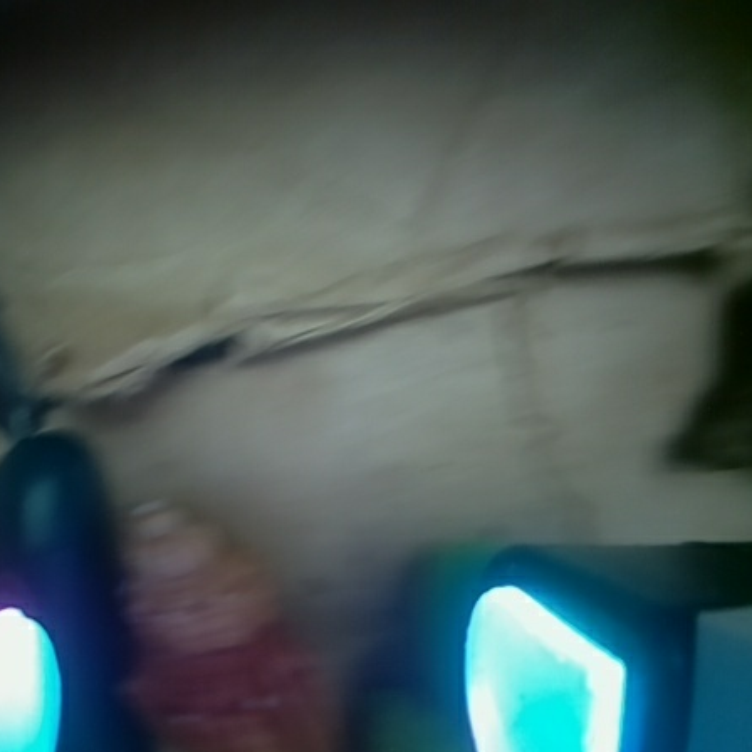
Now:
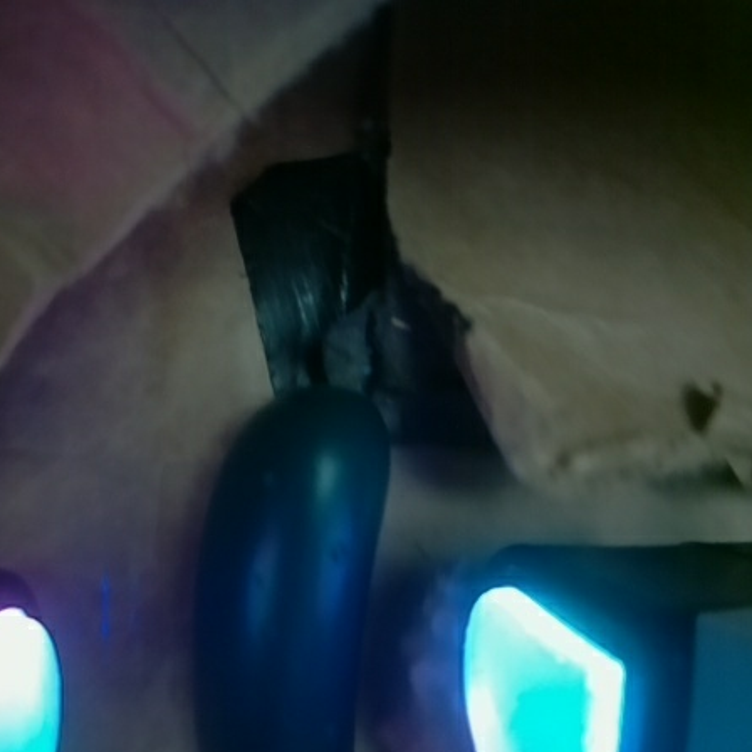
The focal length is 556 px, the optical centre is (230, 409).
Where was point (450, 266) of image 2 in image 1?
[37, 260]
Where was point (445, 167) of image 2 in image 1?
[16, 190]
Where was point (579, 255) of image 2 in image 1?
[121, 221]
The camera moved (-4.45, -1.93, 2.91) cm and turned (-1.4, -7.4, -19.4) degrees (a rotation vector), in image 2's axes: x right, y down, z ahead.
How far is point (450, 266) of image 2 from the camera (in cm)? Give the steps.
Same point in image 1: (37, 260)
Lens distortion: small
Without the rotation = (37, 260) rotated by (1.4, 7.4, 19.4) degrees = (172, 207)
Parallax in x = 172 - 450 = -278 px
Pixels from centre = 172 - 230 = -58 px
Depth = (focal length * move right - pixels from centre * move ahead) / parallax = (556 * (-4.45) - (-58) * 2.91) / (-278) = (-2474.2 - (-168.78)) / (-278) = -2305.42 / (-278) = 8.3 cm
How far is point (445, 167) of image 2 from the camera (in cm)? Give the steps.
Same point in image 1: (16, 190)
Lens distortion: small
Without the rotation = (16, 190) rotated by (1.4, 7.4, 19.4) degrees = (176, 136)
Parallax in x = 176 - 445 = -269 px
Pixels from centre = 176 - 230 = -54 px
Depth = (focal length * move right - pixels from centre * move ahead) / parallax = (556 * (-4.45) - (-54) * 2.91) / (-269) = (-2474.2 - (-157.14)) / (-269) = -2317.06 / (-269) = 8.6 cm
